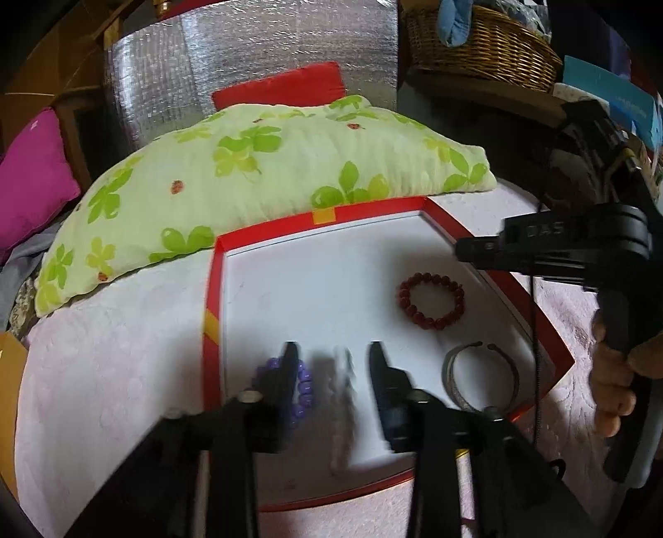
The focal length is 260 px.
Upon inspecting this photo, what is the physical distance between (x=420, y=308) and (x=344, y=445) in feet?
0.42

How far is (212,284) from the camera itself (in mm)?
216

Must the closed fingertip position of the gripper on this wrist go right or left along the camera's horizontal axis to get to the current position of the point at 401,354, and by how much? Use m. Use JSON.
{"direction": "right", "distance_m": 0.053}

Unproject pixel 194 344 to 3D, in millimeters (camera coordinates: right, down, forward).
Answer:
(-122, 54, 200)

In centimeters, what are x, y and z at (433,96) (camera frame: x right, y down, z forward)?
(39.3, -71.9, 72.1)

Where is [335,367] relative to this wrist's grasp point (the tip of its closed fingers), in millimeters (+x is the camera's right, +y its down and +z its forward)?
(4, 25, 46)

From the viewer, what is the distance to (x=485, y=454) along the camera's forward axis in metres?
0.05

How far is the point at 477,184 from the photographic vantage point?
37.5 centimetres

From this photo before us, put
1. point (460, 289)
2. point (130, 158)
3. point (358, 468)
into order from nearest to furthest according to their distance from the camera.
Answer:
point (358, 468)
point (460, 289)
point (130, 158)

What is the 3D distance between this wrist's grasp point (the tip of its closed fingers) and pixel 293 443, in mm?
71

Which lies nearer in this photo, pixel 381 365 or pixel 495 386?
pixel 381 365

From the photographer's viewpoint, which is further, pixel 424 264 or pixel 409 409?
pixel 424 264

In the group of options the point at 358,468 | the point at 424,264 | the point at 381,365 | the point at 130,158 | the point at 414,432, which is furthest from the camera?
the point at 130,158

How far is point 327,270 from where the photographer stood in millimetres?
247

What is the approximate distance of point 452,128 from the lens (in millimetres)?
817

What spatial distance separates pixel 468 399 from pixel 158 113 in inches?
40.07

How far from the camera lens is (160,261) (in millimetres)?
296

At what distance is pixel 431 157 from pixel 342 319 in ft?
0.98

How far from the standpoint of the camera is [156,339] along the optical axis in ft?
0.67

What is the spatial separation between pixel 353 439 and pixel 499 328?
0.502 feet

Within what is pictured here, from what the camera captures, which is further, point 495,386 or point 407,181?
point 407,181

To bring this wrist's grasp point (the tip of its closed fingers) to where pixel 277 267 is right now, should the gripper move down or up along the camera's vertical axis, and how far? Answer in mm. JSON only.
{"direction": "up", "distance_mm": 51}

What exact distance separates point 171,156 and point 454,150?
445mm

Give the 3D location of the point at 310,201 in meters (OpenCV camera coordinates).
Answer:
(-0.025, -0.103, 0.307)

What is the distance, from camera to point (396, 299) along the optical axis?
0.712 feet

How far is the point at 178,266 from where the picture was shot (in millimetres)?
284

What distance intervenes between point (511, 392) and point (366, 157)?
1.039ft
